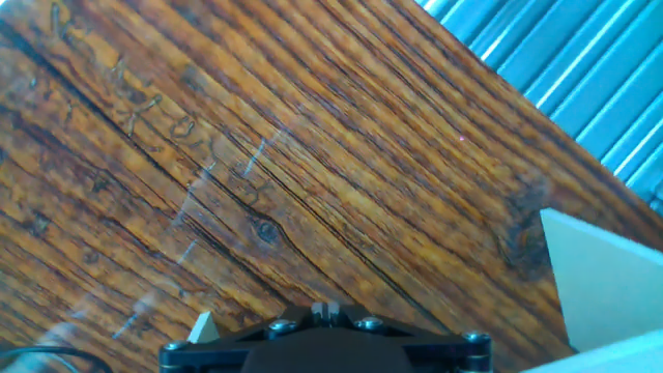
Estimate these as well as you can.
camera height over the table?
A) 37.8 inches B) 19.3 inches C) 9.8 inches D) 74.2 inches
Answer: B
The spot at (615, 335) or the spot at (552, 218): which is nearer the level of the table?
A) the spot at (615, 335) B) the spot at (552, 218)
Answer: B
